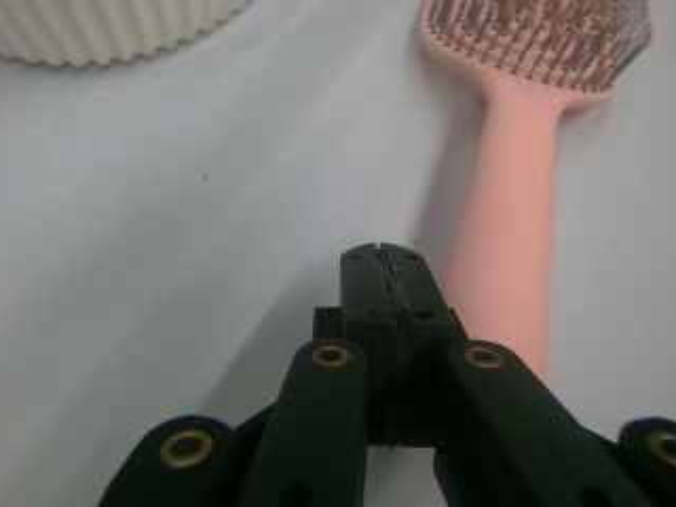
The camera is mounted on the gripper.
[request] Point to the pink hairbrush, then give the depth in mm.
[reply] (508, 212), 110 mm
